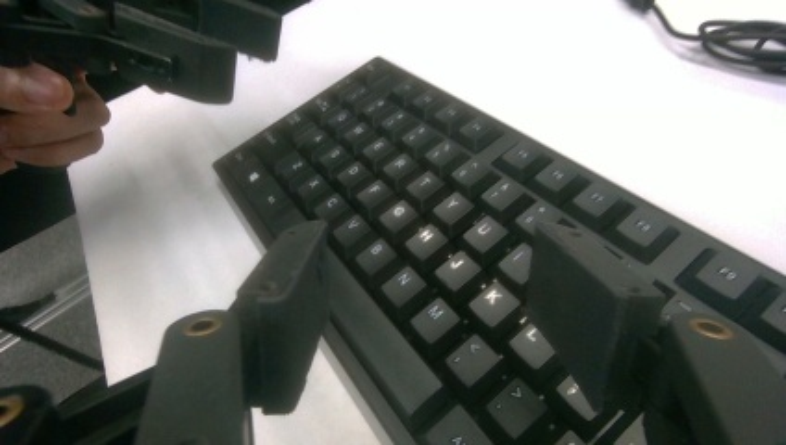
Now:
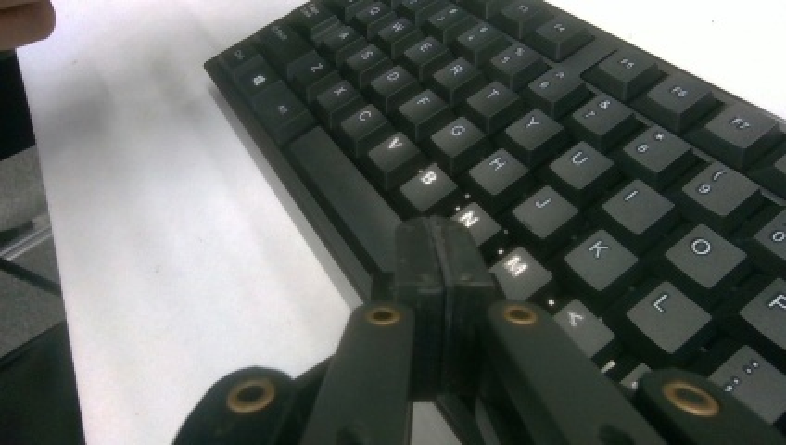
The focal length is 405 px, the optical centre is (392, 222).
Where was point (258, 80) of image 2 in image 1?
[253, 177]
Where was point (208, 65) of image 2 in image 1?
[215, 165]
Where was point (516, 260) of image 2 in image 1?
[435, 308]
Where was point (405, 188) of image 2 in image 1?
[359, 258]
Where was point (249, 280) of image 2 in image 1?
hidden
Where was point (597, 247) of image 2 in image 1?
[493, 295]
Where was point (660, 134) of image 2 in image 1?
[542, 207]
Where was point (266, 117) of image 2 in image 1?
[258, 205]
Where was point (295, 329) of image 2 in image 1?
hidden
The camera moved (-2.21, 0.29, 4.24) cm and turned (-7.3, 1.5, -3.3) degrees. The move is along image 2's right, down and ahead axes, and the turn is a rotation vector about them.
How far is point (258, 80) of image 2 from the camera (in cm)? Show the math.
In image 1: (253, 177)
Lens distortion: small
With the camera's turn undone = (253, 177) rotated by (7.3, -1.5, 3.3) degrees = (242, 114)
Disparity in y = 114 - 80 = 34 px
Pixels from centre = 114 - 222 = -108 px
Depth = (focal length × move down - pixels from centre × move ahead) / disparity = (405 × 0.29 - (-108) × 4.24) / 34 = (117.45 - (-457.92)) / 34 = 575.37 / 34 = 16.9 cm
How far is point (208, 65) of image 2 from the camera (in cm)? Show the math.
In image 1: (215, 165)
Lens distortion: small
With the camera's turn undone = (215, 165) rotated by (7.3, -1.5, 3.3) degrees = (202, 99)
Disparity in y = 99 - 65 = 34 px
Pixels from centre = 99 - 222 = -123 px
Depth = (focal length × move down - pixels from centre × move ahead) / disparity = (405 × 0.29 - (-123) × 4.24) / 34 = (117.45 - (-521.52)) / 34 = 638.97 / 34 = 18.8 cm
